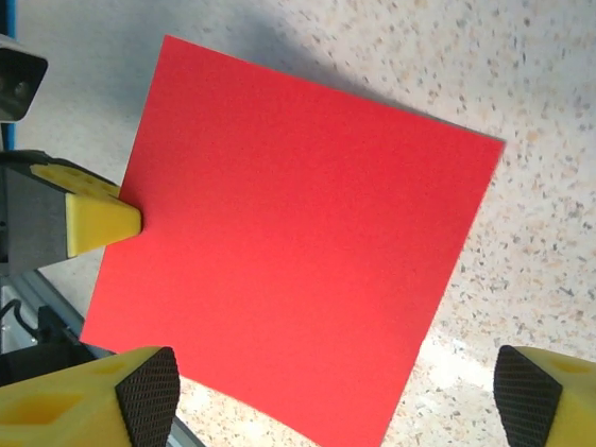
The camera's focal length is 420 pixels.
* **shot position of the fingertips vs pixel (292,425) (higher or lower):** Higher.
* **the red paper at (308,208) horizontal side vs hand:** Left.
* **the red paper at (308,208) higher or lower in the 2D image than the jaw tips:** Higher.
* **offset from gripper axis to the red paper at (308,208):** 0.013 m left and 0.022 m down.
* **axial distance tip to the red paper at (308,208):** 0.129 m.
